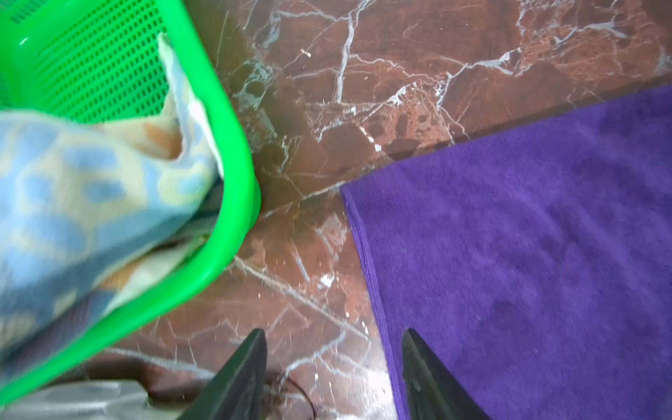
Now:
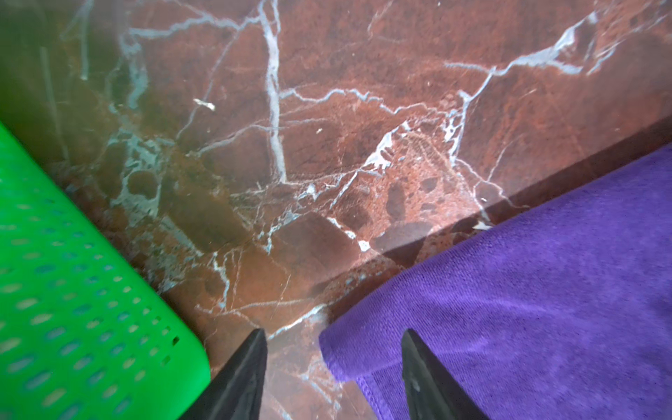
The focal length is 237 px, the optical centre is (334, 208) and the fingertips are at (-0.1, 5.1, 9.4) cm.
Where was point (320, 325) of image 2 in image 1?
[339, 194]
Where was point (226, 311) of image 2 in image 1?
[280, 175]
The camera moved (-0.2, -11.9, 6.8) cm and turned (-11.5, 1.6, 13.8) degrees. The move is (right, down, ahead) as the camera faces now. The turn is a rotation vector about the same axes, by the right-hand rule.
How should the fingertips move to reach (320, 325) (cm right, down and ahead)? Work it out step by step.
In image 1: (339, 194)
Lens distortion: small
With the camera's turn undone = (339, 194) rotated by (11.5, -1.6, -13.8) degrees = (323, 145)
Disparity in y = 145 - 325 = -180 px
Pixels from centre = 145 - 208 = -63 px
Depth = (focal length * move down - pixels from centre * move ahead) / disparity = (237 * (-11.9) - (-63) * 6.8) / (-180) = (-2820.3 - (-428.4)) / (-180) = -2391.9 / (-180) = 13.3 cm
Right of the camera ≈ -0.8 cm
Down from the camera ≈ 6.1 cm
From the fingertips = (right, down, depth) - fingertips = (-0.8, 6.1, 13.3) - (-0.1, 5.1, 9.4) = (-0.7, 1.0, 3.9) cm
Would the fingertips close on that exact spot? no
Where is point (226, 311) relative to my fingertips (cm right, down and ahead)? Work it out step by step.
In image 1: (280, 175)
Lens distortion: small
With the camera's turn undone = (280, 175) rotated by (11.5, -1.6, -13.8) degrees = (258, 140)
Disparity in y = 140 - 311 = -171 px
Pixels from centre = 140 - 208 = -68 px
Depth = (focal length * move down - pixels from centre * move ahead) / disparity = (237 * (-11.9) - (-68) * 6.8) / (-171) = (-2820.3 - (-462.4)) / (-171) = -2357.9 / (-171) = 13.8 cm
Right of the camera ≈ -6.3 cm
Down from the camera ≈ 5.6 cm
From the fingertips = (right, down, depth) - fingertips = (-6.3, 5.6, 13.8) - (-0.1, 5.1, 9.4) = (-6.2, 0.5, 4.4) cm
Would the fingertips close on that exact spot? no
